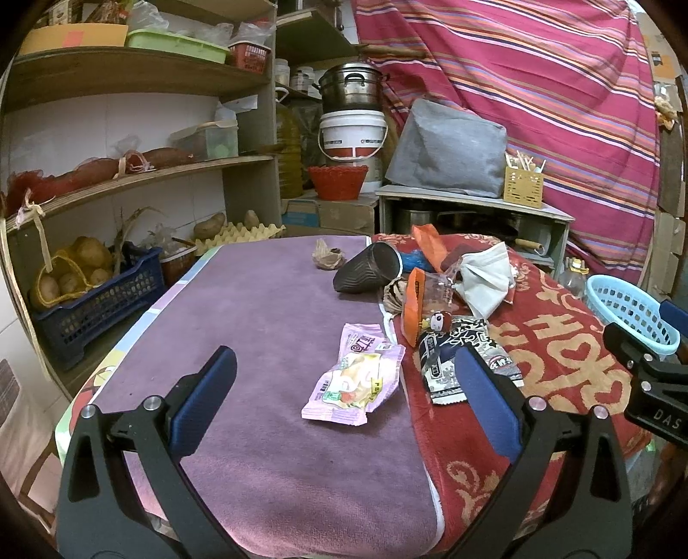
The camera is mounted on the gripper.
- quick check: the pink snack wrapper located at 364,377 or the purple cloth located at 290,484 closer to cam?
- The purple cloth is nearer.
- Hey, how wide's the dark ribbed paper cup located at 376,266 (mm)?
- About 52 millimeters.
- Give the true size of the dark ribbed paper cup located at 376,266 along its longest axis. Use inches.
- It measures roughly 3.9 inches.
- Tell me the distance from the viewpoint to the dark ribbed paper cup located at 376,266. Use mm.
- Close to 329 millimeters.
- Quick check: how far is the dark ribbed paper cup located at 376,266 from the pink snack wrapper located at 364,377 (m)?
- I get 0.157 meters.
